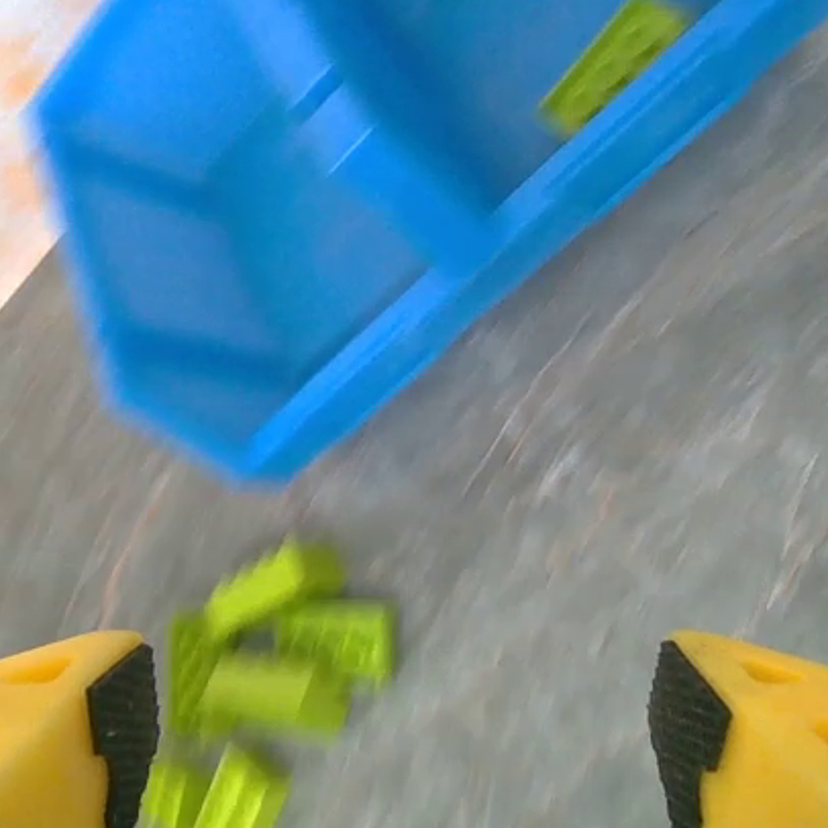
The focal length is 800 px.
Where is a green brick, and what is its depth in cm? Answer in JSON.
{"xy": [298, 572], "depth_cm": 36.5}
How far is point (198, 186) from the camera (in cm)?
49.6
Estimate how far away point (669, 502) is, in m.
0.302
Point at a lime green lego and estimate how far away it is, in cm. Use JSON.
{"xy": [647, 25], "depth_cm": 32.3}
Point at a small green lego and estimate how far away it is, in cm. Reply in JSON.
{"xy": [249, 792], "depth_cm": 37.2}
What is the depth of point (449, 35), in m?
0.405
